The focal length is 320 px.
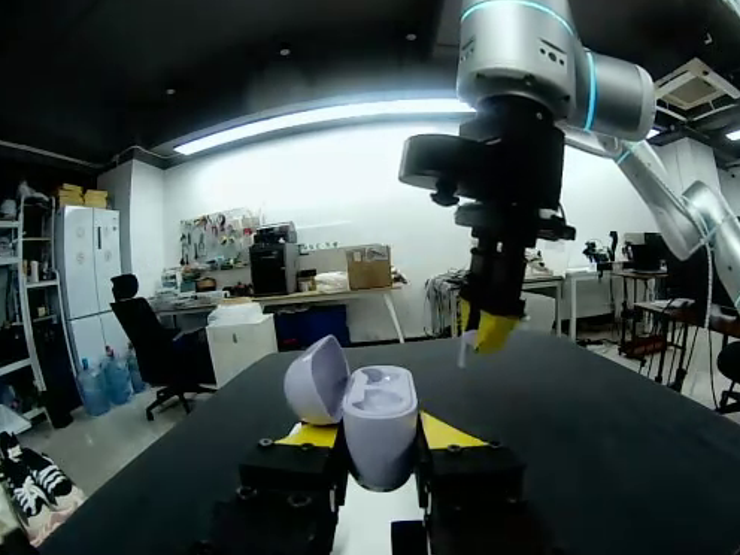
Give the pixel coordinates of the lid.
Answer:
[315,378]

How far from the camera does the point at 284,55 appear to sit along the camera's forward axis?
98.69 inches

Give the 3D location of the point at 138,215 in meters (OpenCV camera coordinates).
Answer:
(-2.697, -0.760, 2.884)

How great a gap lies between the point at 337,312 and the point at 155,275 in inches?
90.43

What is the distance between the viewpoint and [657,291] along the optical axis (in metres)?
2.298

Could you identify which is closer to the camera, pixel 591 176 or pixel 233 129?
pixel 233 129

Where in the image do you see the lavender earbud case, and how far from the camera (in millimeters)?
(381,427), 103 millimeters

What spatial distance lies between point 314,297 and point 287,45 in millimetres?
2473

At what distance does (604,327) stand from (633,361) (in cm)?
119.4

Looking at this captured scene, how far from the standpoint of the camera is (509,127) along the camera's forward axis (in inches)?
6.84

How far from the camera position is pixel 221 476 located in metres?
0.248

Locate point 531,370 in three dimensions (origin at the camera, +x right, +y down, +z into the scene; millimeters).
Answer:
(264, 150, 450)

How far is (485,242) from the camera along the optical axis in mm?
231

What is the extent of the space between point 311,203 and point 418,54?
1958mm

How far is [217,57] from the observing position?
91.58 inches

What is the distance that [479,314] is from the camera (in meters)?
0.241

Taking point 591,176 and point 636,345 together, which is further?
point 591,176

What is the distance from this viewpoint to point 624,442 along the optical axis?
0.207 meters

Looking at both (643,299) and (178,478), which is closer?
(178,478)
